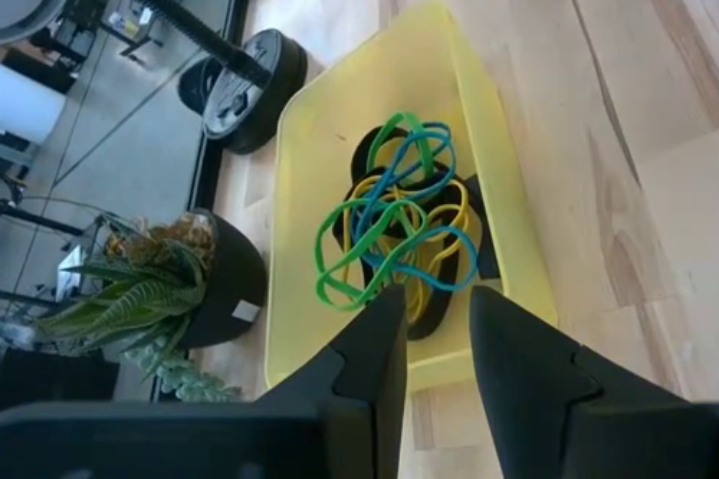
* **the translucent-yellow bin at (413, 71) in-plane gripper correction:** left by 0 centimetres, up by 5 centimetres
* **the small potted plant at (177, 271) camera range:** 28 centimetres
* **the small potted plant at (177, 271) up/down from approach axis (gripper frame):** down by 7 centimetres
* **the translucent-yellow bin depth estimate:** 28 centimetres
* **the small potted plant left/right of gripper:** left
